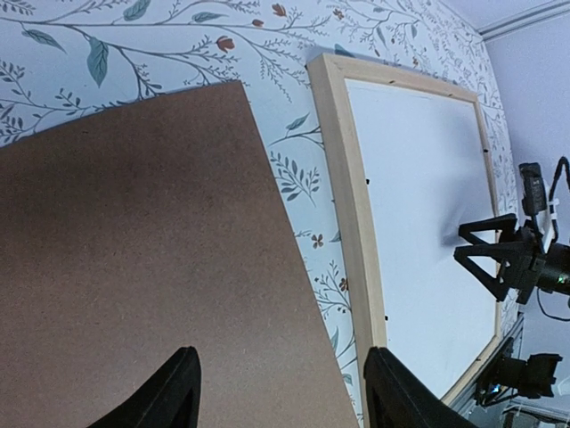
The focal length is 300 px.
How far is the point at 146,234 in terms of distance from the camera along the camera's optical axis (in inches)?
7.02

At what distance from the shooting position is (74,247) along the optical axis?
15.4 cm

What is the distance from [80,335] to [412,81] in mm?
382

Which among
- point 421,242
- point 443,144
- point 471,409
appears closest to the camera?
point 421,242

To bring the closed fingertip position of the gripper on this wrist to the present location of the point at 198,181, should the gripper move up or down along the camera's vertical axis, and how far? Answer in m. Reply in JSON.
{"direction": "up", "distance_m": 0.071}

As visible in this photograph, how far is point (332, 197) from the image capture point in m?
0.26

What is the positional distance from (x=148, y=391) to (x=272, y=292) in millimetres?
160

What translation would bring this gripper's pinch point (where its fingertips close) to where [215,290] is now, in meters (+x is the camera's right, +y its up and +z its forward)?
(-0.046, -0.003, 0.105)

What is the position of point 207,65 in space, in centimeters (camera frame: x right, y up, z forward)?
(-5.6, 10.7, 20.4)

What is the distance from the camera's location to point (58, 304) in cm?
14.5

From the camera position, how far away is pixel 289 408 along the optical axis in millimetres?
221

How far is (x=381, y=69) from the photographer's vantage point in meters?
0.27

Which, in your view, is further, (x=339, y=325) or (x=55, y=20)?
(x=339, y=325)

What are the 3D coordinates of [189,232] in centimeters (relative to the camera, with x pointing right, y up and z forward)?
(-6.1, -1.5, 19.3)

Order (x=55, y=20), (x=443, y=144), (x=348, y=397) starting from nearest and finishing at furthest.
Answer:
1. (x=55, y=20)
2. (x=348, y=397)
3. (x=443, y=144)

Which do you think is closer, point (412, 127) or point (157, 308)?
point (157, 308)

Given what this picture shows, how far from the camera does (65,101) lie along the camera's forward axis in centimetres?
15.2

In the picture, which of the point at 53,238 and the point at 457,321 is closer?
the point at 53,238

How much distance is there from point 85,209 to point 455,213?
1.267 feet

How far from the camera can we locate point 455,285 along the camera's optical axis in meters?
0.34

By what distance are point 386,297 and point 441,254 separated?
4.26 inches

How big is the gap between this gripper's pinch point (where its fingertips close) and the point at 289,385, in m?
0.16

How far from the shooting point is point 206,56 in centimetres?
20.4

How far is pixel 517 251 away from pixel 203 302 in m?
0.30

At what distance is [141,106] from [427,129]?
0.989ft

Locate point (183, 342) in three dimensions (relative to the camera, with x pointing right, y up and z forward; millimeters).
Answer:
(-66, -90, 184)

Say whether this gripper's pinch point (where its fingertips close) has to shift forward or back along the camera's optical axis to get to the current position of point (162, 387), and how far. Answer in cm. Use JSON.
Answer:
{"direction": "back", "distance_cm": 2.8}
